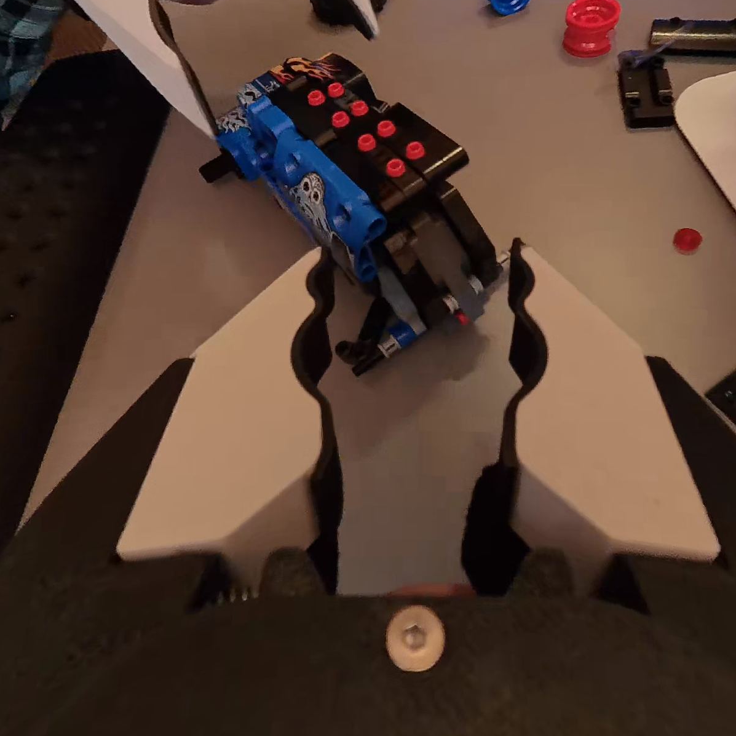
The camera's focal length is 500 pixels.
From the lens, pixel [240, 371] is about 9 centimeters away.
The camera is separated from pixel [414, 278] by 16 centimeters.
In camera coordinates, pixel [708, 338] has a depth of 19 centimeters.
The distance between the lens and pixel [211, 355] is 10 centimeters.
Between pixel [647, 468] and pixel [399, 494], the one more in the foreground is pixel [647, 468].
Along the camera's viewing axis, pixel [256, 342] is 10 centimeters out.
